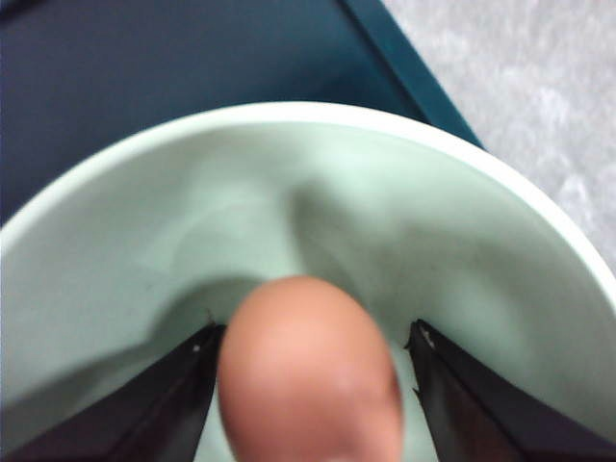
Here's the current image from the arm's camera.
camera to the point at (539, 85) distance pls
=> 0.144 m
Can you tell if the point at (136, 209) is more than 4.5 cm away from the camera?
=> yes
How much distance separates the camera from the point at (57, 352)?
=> 0.094 m
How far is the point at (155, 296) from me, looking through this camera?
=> 0.114 m
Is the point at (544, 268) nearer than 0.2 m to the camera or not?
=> yes
